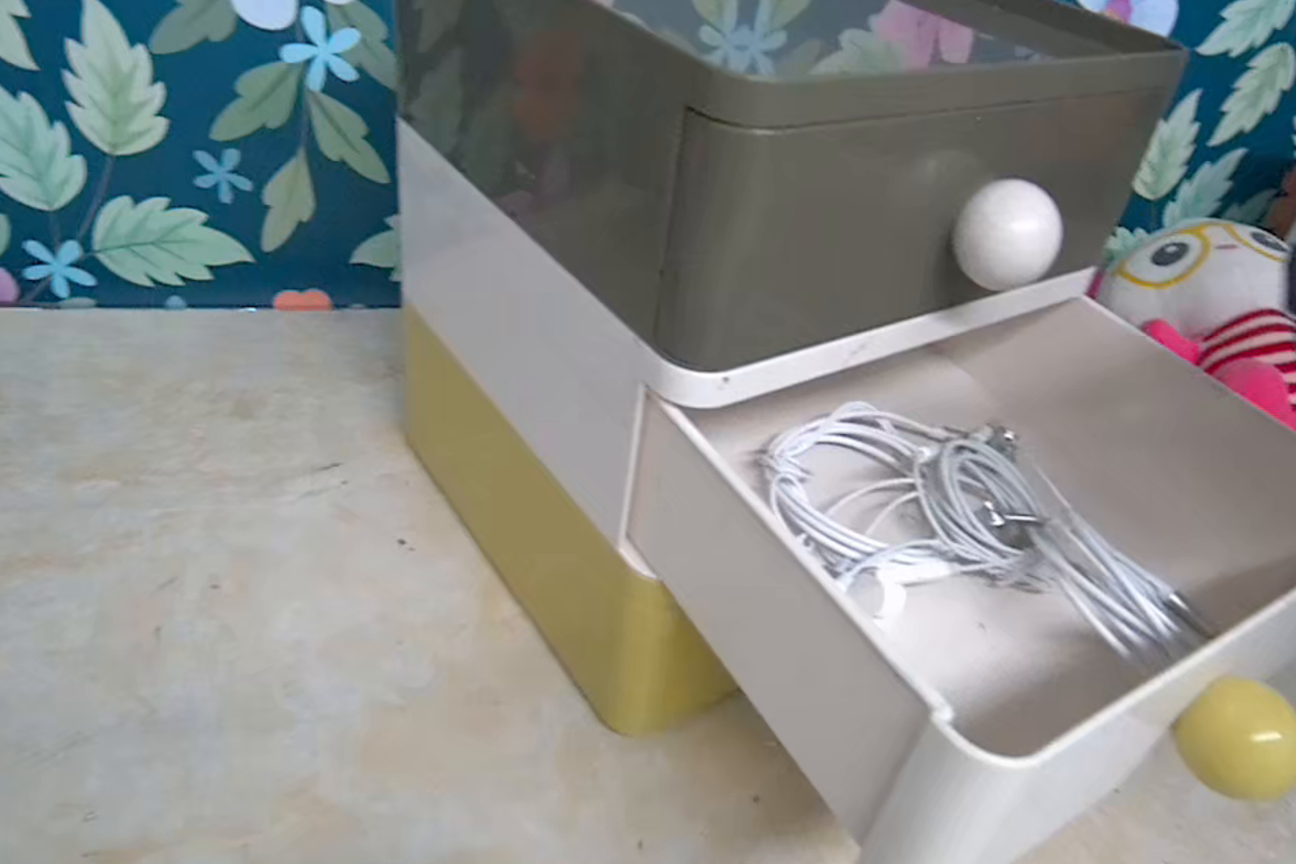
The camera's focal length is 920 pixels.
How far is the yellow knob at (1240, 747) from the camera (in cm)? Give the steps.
Actual size ~ 2.7 cm
Opposite edges: (1204, 784), (1287, 701)
Apparent size = sqrt((1287 - 1204)**2 + (784 - 701)**2) = 117 px
Distance = focal length * actual size / apparent size = 920 * 2.7 / 117 = 21.2 cm
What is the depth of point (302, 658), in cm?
33.6
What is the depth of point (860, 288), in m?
0.253
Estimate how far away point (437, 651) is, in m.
0.347
